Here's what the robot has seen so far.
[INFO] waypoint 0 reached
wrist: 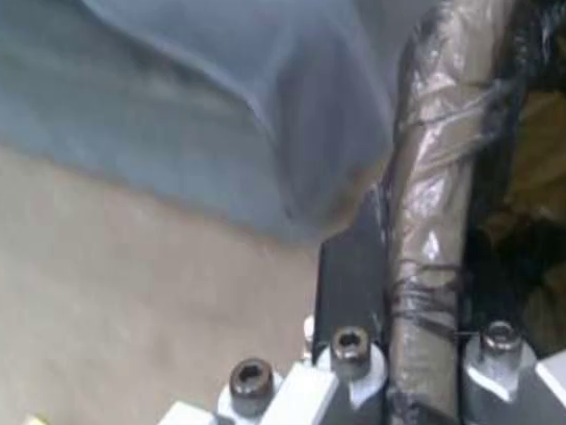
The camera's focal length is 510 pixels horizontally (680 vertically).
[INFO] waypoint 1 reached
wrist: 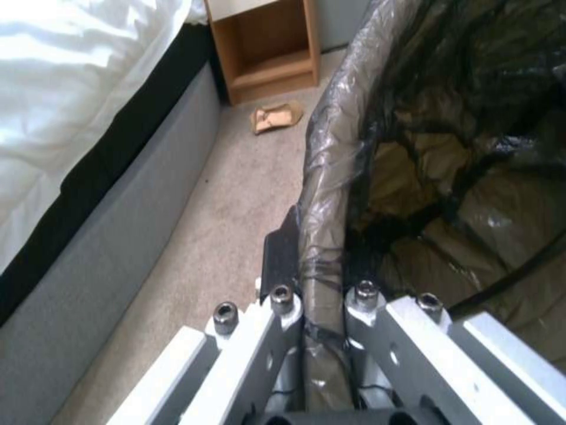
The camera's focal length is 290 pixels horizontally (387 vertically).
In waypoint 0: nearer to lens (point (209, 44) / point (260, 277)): Point (209, 44).
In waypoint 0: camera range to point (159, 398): 612 millimetres.
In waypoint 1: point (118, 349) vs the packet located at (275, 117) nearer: Point (118, 349).
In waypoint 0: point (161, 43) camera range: 579 millimetres.
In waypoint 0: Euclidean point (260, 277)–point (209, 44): 259 millimetres.
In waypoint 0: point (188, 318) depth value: 686 millimetres.
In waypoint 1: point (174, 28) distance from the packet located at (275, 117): 385 millimetres.
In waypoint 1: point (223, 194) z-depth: 868 millimetres.
